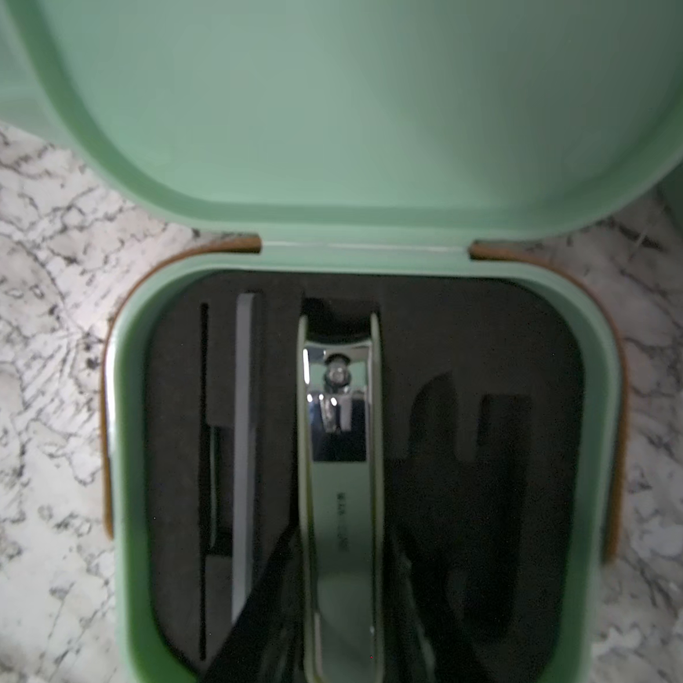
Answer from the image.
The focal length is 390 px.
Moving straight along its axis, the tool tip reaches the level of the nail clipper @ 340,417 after 0.6 cm.
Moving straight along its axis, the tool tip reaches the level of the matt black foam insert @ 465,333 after 1.8 cm.
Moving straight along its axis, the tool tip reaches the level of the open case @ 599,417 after 1.1 cm.
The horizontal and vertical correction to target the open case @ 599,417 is 5.8 cm to the right and 3.1 cm up.
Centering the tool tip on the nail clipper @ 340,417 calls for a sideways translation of 0.2 cm to the left.
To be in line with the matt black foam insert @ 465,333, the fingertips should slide 2.6 cm to the right.
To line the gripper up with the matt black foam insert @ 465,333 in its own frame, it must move 4.8 cm up.
